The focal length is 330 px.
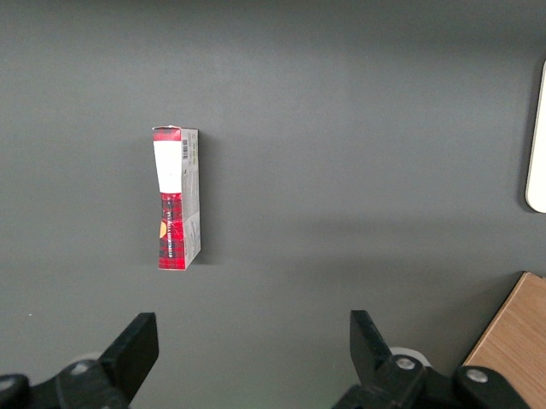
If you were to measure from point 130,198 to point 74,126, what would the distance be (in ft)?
0.462

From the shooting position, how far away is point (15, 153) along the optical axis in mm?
537

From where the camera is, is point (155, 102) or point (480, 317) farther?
point (480, 317)

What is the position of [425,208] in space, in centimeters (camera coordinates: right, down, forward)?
(25.4, -0.1, 56.0)

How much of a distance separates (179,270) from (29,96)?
364 millimetres

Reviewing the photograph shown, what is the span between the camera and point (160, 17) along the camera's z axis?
0.497m

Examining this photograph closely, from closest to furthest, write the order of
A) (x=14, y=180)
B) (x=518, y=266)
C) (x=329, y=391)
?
(x=14, y=180)
(x=518, y=266)
(x=329, y=391)

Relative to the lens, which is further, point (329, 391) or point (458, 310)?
point (329, 391)

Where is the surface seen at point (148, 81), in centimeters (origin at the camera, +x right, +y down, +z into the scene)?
(-19.9, -19.9, 51.4)

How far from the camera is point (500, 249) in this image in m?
0.576

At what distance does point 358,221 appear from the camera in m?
0.565

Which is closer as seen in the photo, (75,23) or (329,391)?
(75,23)

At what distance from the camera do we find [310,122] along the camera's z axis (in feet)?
1.736

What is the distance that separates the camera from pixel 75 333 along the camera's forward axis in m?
0.609

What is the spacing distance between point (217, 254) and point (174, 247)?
0.115m

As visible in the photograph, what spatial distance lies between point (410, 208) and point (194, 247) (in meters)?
0.365

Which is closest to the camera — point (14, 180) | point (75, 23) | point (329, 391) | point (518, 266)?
point (75, 23)

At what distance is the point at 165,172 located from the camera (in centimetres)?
45.2

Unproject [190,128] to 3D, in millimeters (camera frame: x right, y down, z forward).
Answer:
(-137, -130, 533)

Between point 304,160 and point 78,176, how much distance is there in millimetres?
373

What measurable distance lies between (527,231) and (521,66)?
27.2cm

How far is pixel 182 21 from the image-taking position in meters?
0.498

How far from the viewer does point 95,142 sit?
0.533 meters
